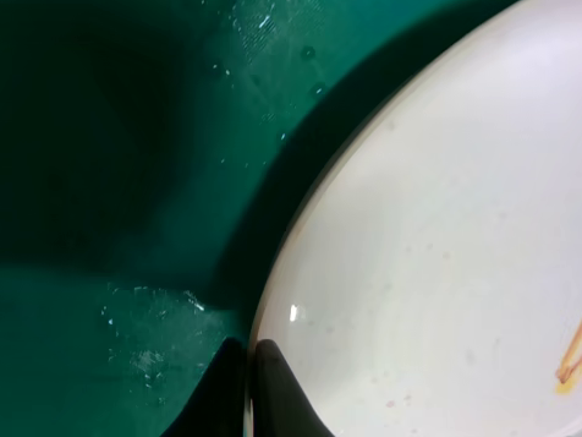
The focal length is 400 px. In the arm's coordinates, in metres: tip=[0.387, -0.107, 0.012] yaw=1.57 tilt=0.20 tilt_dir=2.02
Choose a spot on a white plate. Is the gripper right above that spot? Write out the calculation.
White plate: at (460, 252)
Where the gripper would land: (237, 325)
Offset right in the picture ≈ 0.064 m
Offset up in the picture ≈ 0.016 m
Picture right, in the arm's axes = (cos(yaw), sin(yaw)) = (cos(1.57), sin(1.57)) = (0.001, 1.000)
Picture up, in the arm's axes = (-sin(yaw), cos(yaw)) = (-1.000, 0.001)
Move = offset right × picture right + offset up × picture up = 0.064 × (0.001, 1.000) + 0.016 × (-1.000, 0.001) = (-0.016, 0.064) m
Target = tip + move = (0.387, -0.107) + (-0.016, 0.064) = (0.371, -0.043) m
Length of the move = √((-0.016)² + 0.064²) = 0.066 m
Lined up (within 0.02 m)? 0.066 ≥ 0.02, so no
